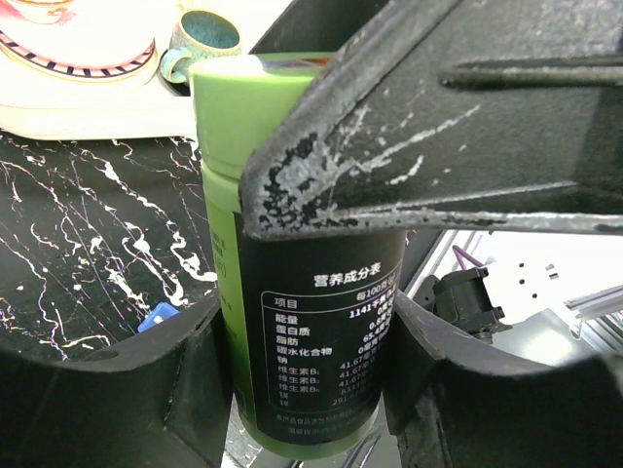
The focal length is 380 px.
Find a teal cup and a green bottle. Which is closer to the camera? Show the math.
Teal cup: at (208, 36), depth: about 57.7 cm
Green bottle: at (308, 304), depth: about 8.6 cm
Compare the depths: 8.6 < 57.7
Closer: green bottle
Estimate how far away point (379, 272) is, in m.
0.089
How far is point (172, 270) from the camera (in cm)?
44.3
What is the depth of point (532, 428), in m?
0.048
